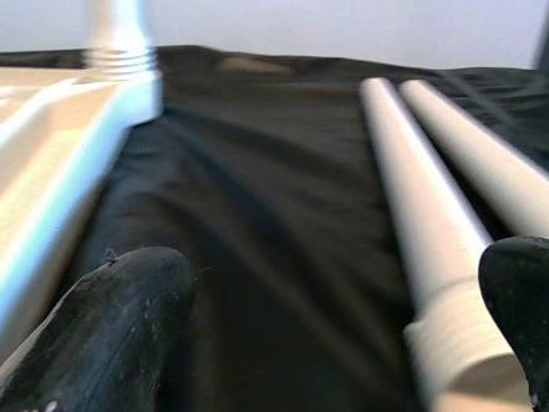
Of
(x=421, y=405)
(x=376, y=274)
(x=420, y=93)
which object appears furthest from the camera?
(x=420, y=93)

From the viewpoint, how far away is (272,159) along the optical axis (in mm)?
331

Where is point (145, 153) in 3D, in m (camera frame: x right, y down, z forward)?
(-0.083, -0.034, 0.331)

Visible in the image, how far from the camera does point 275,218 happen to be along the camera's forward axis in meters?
0.247

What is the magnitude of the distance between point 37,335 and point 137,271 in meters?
0.017

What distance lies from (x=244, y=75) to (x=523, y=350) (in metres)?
0.516

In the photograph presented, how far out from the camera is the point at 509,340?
89 mm

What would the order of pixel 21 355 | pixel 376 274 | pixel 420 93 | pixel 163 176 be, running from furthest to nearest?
pixel 420 93 > pixel 163 176 > pixel 376 274 > pixel 21 355

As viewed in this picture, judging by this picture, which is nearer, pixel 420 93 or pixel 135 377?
pixel 135 377

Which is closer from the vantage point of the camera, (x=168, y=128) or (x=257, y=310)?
(x=257, y=310)

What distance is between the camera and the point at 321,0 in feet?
1.873

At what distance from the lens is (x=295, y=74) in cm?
58.1

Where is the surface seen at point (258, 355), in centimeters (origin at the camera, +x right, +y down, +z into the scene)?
(-0.5, 4.6, 15.5)

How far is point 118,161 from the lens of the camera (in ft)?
1.041

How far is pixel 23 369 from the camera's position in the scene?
6.1 cm

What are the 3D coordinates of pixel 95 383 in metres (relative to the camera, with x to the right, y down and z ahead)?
(-0.022, 0.022, 0.063)

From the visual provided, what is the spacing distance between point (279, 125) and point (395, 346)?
270mm

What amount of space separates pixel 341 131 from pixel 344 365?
271 mm

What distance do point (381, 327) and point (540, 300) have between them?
0.306 feet

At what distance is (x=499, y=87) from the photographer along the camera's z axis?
0.552 m

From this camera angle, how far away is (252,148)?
352 mm

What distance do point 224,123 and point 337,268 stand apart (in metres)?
0.227
